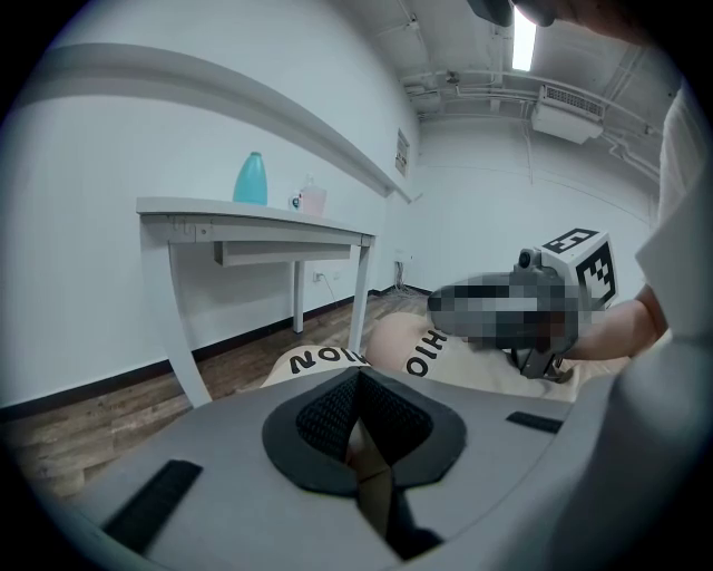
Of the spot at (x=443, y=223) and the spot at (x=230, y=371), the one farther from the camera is the spot at (x=443, y=223).
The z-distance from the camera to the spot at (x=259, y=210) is 30cm.
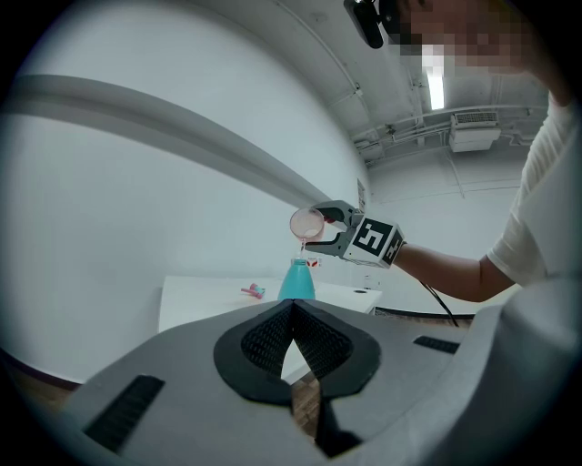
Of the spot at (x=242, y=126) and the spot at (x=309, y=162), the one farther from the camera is the spot at (x=309, y=162).
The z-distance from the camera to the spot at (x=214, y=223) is 66cm.
